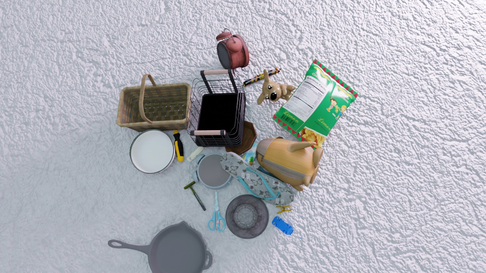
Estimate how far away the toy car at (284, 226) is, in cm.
113.1
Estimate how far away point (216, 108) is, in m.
1.083
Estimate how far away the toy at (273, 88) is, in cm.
119.3
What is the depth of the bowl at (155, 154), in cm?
119.6
